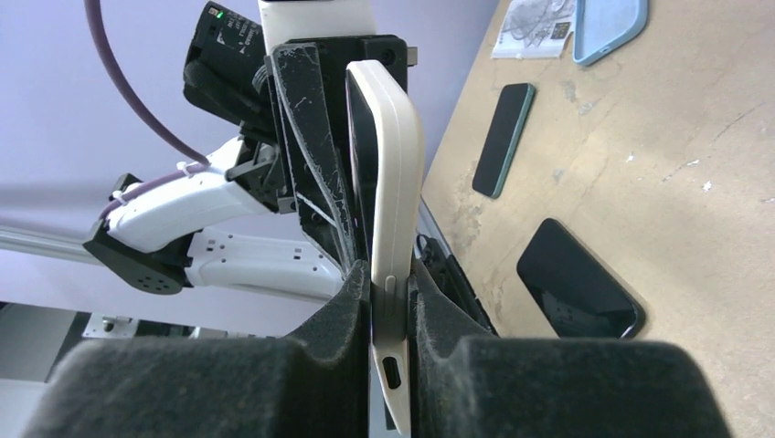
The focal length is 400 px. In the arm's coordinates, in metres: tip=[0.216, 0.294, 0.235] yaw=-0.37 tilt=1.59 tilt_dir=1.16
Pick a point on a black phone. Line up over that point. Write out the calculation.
Black phone: pixel (590, 309)
Going straight down, the gripper lands: right of the image
Gap right in the image ≈ -0.094 m
Gap up in the image ≈ 0.073 m
Image right, in the arm's axes = (cos(yaw), sin(yaw)) = (cos(-0.37), sin(-0.37)) = (0.932, -0.362)
Image up, in the arm's axes = (-sin(yaw), cos(yaw)) = (0.362, 0.932)
Move = gap right × image right + gap up × image up = -0.094 × (0.932, -0.362) + 0.073 × (0.362, 0.932) = (-0.061, 0.102) m
New position = tip + move = (0.216, 0.294) + (-0.061, 0.102) = (0.155, 0.396) m
Length of the move = √((-0.061)² + 0.102²) = 0.119 m
Lined up already (within 0.02 m)? 0.119 ≥ 0.02, so no
